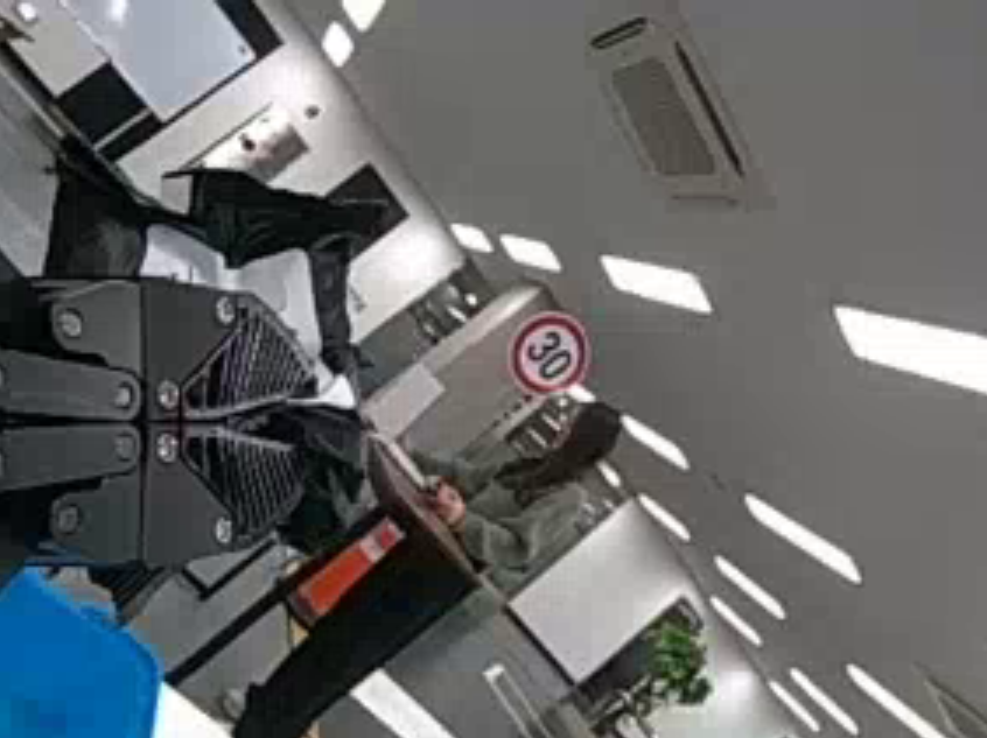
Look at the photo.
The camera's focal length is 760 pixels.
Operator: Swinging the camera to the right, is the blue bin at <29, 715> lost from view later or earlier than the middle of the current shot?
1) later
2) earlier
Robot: 2)
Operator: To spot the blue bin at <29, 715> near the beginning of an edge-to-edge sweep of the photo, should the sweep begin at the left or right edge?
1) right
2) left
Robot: 2)
